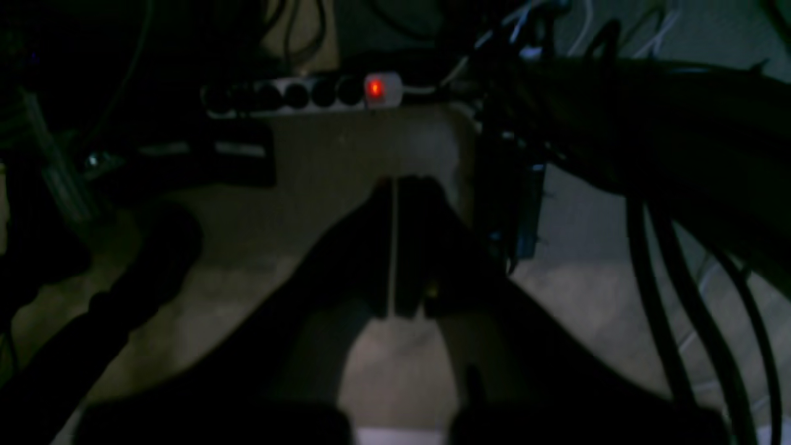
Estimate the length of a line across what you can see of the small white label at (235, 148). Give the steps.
True size ≈ 9.5 cm
Endpoints: (215, 146), (265, 151)
Apparent size = √((265 − 215)² + (151 − 146)²) = 50 px
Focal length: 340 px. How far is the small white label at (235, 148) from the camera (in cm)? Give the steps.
Depth = focal length × true size / apparent size = 340 × 9.5 / 50 = 64.6 cm
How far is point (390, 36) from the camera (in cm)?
54.9
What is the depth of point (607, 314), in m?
0.864
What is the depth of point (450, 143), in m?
0.664
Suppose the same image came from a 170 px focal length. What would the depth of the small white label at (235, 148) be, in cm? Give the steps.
Depth = focal length × true size / apparent size = 170 × 9.5 / 50 = 32.3 cm
